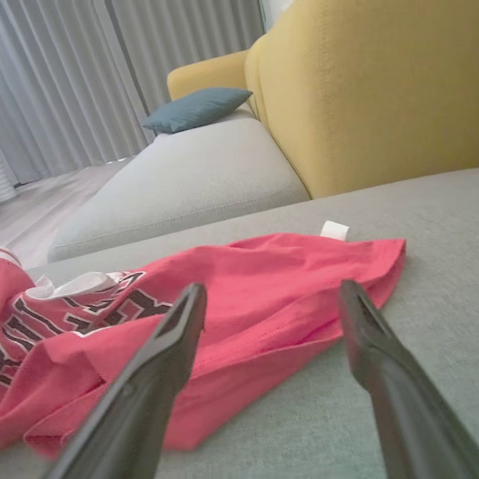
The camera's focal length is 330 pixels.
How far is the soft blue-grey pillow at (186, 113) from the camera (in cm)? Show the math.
Actual size ≈ 53.8 cm
Edge pixels: (150, 129), (244, 89)
Size in pixels = √((244 − 150)² + (129 − 89)²) = 102 px
Depth = focal length × actual size / size in pixels = 330 × 53.8 / 102 = 174.1 cm
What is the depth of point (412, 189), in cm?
42.6
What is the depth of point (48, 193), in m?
2.86
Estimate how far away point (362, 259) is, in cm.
27.4
